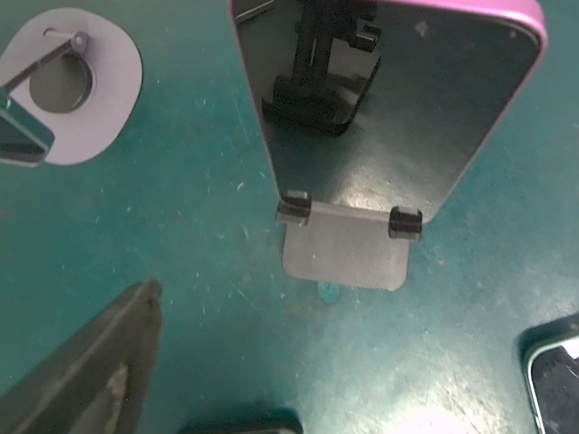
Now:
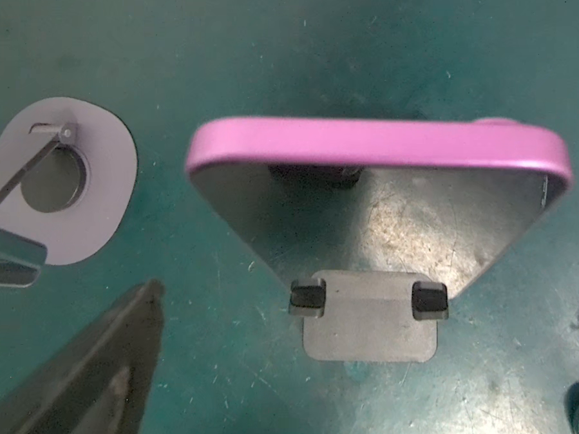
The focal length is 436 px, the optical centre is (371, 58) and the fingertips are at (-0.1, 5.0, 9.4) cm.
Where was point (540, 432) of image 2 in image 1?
[492, 368]
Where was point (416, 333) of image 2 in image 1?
[388, 263]
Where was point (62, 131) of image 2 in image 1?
[75, 38]
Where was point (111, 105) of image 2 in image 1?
[123, 22]
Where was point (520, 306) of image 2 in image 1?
[486, 252]
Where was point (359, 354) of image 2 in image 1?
[333, 276]
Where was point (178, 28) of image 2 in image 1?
out of view
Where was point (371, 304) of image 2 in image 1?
[349, 233]
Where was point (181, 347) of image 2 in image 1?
[166, 252]
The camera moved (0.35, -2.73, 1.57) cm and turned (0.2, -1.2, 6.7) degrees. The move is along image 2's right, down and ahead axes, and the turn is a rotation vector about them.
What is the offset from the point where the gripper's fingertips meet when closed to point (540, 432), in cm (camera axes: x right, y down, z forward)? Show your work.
Match in image 1: (492, 368)
Lens distortion: small
Corrected for the turn = (492, 368) rotated by (-0.2, 1.2, -6.7) degrees = (538, 356)
Shift in y = 356 - 432 = -76 px
Pixels from centre = 356 - 58 = 298 px
Depth = (focal length * move down - pixels from centre * move ahead) / shift = (436 * (-2.73) - 298 * 1.57) / (-76) = (-1190.28 - 467.86) / (-76) = -1658.14 / (-76) = 21.8 cm
Right of the camera ~ 8.4 cm
Down from the camera ~ 17.6 cm
Offset = (right, down, depth) - fingertips = (8.4, 17.6, 21.8) - (-0.1, 5.0, 9.4) = (8.5, 12.6, 12.4) cm
Between the fingers? no
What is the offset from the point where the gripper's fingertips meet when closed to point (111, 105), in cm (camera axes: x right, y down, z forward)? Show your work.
Match in image 1: (123, 22)
Lens distortion: small, but non-square pixels can throw off triangulation
Estimated depth ~ 25.2 cm
Right of the camera ~ -15.2 cm
Down from the camera ~ 2.5 cm
Offset = (right, down, depth) - fingertips = (-15.2, 2.5, 25.2) - (-0.1, 5.0, 9.4) = (-15.1, -2.5, 15.8) cm
Between the fingers? no
